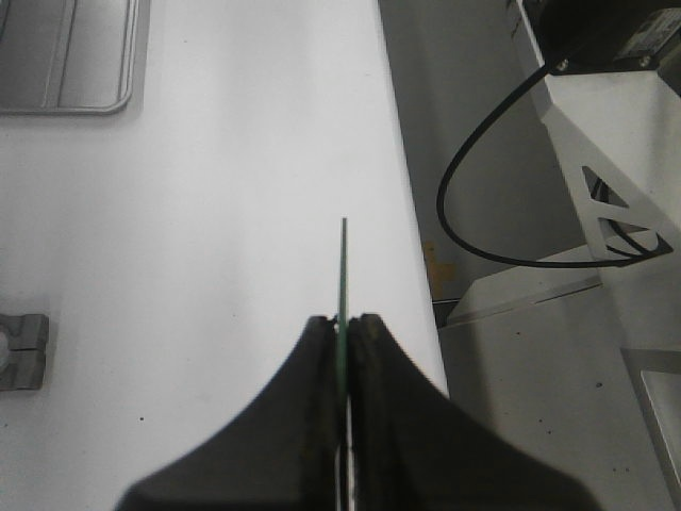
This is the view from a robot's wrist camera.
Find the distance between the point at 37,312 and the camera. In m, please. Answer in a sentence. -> The depth of the point at 37,312 is 0.278 m.
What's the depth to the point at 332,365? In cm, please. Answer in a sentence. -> From where the picture was taken, the point at 332,365 is about 9.0 cm away.
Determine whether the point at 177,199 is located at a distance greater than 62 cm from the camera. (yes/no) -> no
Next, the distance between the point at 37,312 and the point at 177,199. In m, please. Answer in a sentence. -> The straight-line distance between the point at 37,312 and the point at 177,199 is 0.094 m.
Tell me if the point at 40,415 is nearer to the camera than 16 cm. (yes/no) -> no
